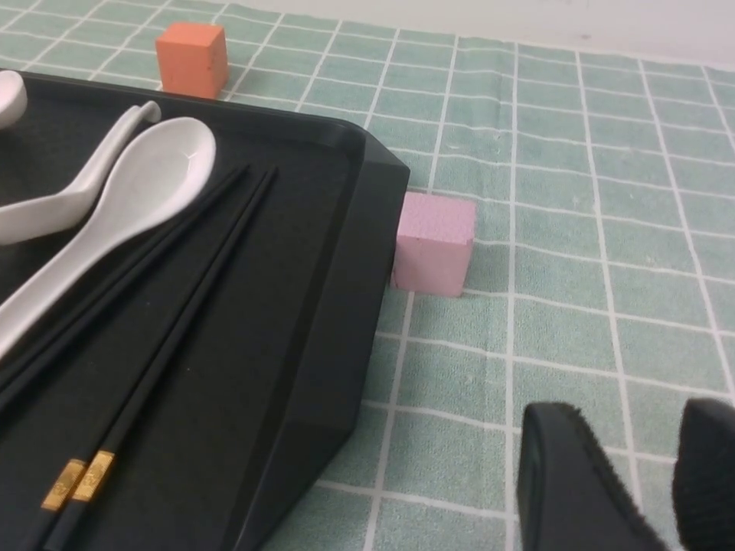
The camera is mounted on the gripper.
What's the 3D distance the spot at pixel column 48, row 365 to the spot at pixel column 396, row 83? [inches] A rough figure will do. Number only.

13

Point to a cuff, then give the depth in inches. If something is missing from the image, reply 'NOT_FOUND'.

NOT_FOUND

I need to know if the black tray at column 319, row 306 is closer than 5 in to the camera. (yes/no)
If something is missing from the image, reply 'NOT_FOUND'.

no

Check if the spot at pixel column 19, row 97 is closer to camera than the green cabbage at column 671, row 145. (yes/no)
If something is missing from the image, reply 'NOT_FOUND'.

NOT_FOUND

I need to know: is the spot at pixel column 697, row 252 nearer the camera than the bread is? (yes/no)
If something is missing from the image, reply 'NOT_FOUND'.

NOT_FOUND

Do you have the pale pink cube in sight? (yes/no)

yes

